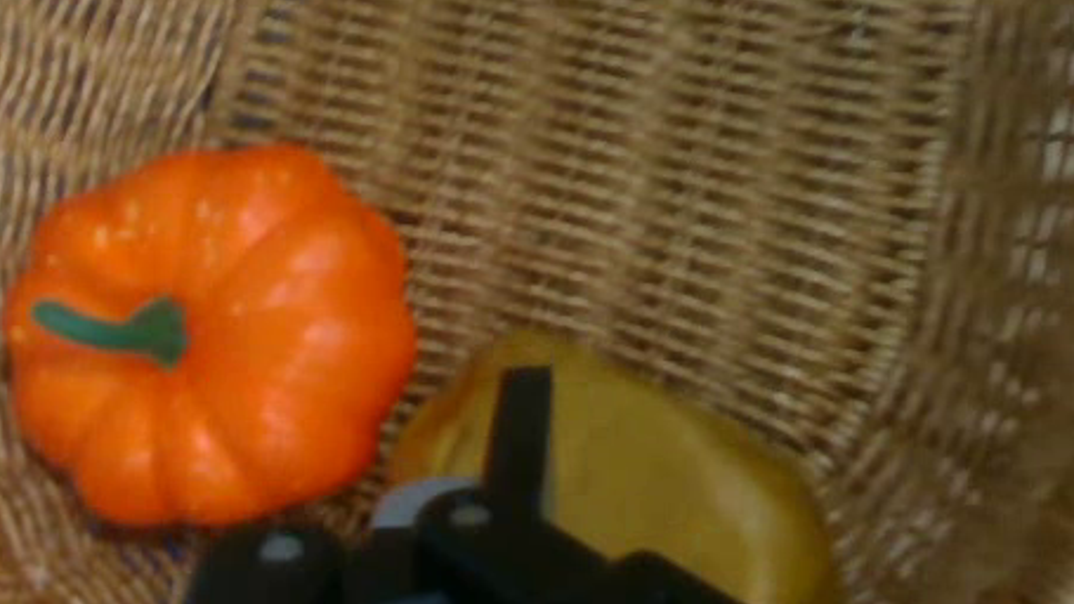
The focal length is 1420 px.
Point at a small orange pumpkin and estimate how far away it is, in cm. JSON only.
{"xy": [213, 324], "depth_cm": 28.0}
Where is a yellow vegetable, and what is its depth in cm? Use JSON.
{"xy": [662, 475], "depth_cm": 26.3}
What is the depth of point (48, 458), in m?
0.29
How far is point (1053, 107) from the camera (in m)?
0.30
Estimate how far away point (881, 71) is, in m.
0.32
